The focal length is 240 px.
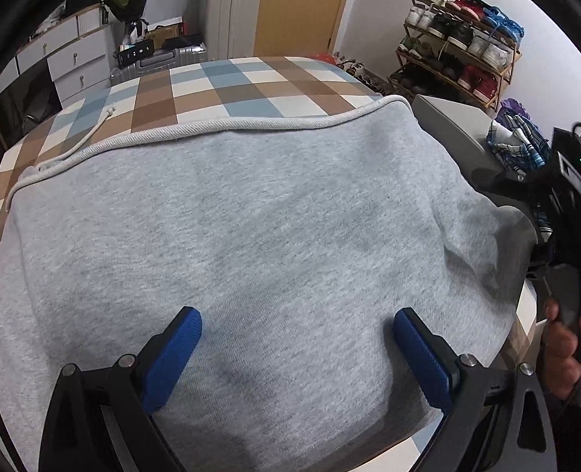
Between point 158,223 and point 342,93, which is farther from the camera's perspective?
point 342,93

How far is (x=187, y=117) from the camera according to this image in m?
0.26

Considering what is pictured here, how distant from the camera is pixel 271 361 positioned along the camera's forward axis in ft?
0.30

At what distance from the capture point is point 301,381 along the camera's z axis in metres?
0.09

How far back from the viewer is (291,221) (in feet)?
0.44

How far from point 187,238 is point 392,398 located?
135mm

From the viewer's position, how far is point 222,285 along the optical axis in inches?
4.50

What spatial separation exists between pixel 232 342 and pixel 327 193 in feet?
0.34

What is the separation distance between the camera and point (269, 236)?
129mm

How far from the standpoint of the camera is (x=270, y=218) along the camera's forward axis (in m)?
0.14

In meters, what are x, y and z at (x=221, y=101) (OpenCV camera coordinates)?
(-0.095, -0.185, 0.283)

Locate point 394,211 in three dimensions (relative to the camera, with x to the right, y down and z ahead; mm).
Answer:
(68, -16, 146)

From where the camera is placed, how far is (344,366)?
0.304ft

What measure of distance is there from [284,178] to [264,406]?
0.13 m

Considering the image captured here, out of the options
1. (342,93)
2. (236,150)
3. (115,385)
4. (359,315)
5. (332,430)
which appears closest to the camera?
(115,385)

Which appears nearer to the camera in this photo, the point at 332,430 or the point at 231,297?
the point at 332,430

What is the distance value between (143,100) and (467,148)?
48.7cm
